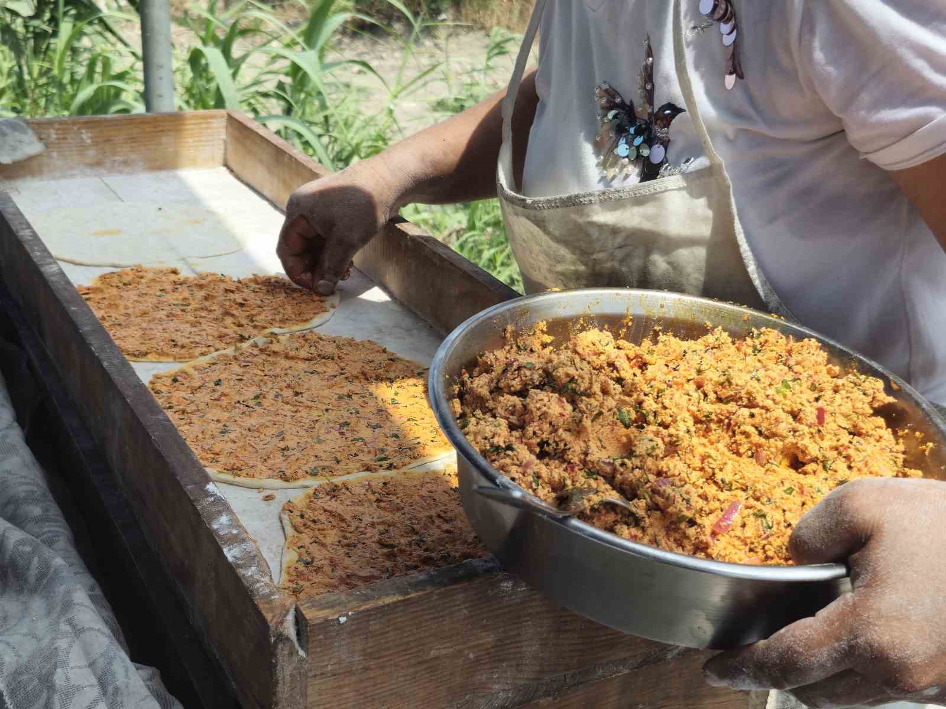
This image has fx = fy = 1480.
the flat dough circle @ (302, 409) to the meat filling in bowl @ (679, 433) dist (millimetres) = 444
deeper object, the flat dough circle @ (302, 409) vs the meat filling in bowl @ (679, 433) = flat dough circle
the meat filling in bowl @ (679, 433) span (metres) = 0.329
